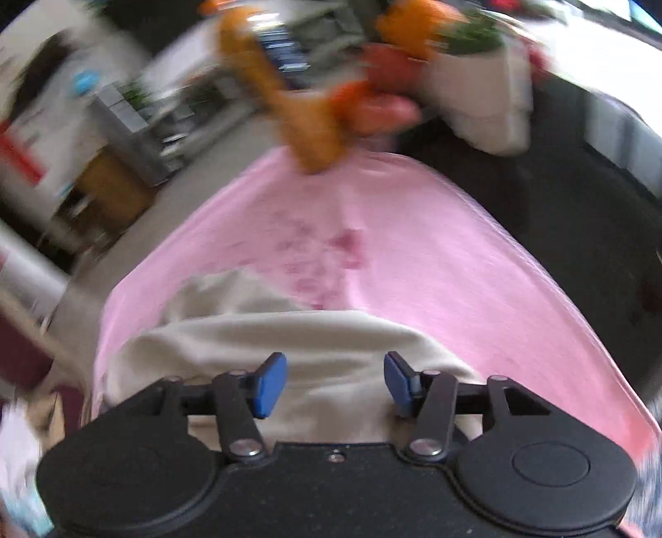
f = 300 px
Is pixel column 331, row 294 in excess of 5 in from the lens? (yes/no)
yes
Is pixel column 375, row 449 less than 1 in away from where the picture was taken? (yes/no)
no
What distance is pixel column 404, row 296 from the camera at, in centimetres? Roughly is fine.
23 cm
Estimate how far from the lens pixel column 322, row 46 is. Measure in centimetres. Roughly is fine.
161 cm
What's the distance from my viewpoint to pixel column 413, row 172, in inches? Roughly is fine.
12 in
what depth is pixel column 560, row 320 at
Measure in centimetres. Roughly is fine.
17 cm
